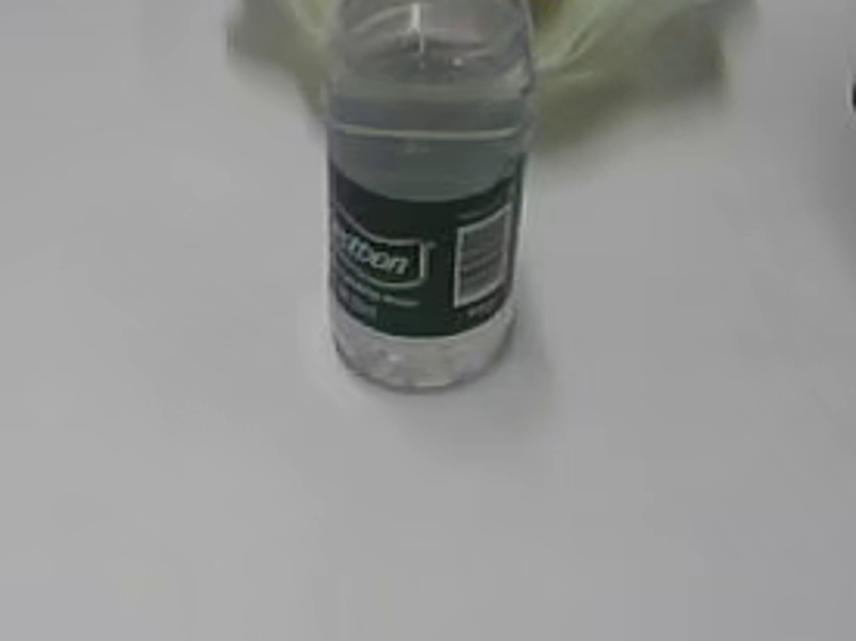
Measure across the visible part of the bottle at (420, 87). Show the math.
Physical span: about 5.5 cm
Edge pixels: (328, 87), (533, 87)
Span in the image = 533 - 328 = 205 px
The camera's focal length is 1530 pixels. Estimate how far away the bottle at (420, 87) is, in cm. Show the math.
Distance = focal length * physical span / span in the image = 1530 * 5.5 / 205 = 41.0 cm
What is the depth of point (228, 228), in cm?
53.6
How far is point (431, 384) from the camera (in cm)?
47.5
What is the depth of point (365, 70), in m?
0.407
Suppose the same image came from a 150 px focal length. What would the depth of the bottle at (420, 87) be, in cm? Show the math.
Distance = focal length * physical span / span in the image = 150 * 5.5 / 205 = 4.0 cm
